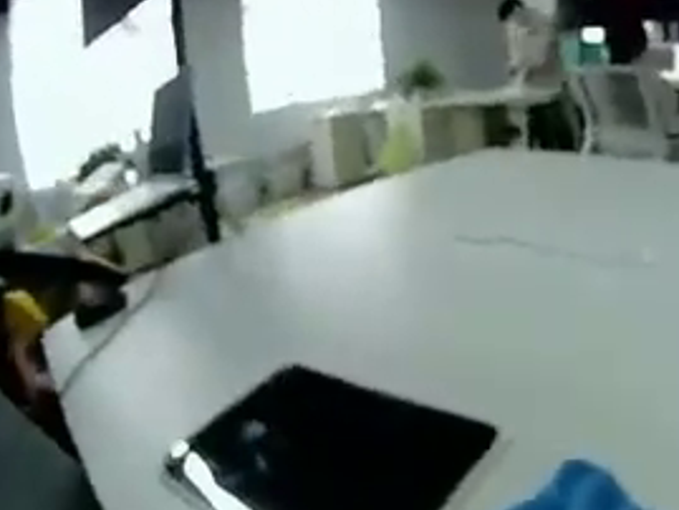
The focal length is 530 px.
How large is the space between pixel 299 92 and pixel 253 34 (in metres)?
0.872

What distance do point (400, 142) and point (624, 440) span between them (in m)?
4.531

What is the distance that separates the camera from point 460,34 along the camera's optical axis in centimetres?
657.9

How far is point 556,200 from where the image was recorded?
0.851 metres

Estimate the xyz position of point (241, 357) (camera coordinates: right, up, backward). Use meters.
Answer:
(-0.104, -0.099, -0.539)

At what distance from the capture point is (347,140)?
533.0 cm

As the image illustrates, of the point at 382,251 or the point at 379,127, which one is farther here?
the point at 379,127

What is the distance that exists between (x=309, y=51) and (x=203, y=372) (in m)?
5.845

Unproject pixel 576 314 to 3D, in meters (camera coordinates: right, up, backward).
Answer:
(0.223, -0.054, -0.466)

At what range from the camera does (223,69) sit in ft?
17.965

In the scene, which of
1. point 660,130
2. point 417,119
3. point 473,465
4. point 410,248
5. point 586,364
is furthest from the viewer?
point 417,119

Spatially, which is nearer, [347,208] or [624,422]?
[624,422]

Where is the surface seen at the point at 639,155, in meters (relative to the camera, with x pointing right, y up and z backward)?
(1.249, 0.477, -2.015)

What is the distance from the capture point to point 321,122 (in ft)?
17.431

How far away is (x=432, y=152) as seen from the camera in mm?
4547

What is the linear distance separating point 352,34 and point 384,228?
18.867 feet

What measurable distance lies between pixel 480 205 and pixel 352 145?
15.017 ft

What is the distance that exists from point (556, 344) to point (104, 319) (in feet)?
2.235

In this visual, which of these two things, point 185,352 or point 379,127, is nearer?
point 185,352

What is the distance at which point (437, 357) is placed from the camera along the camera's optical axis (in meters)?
0.449

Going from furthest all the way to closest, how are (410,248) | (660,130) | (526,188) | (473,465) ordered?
(660,130), (526,188), (410,248), (473,465)

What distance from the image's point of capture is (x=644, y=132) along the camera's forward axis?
1.956 m

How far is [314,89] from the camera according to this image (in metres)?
5.893
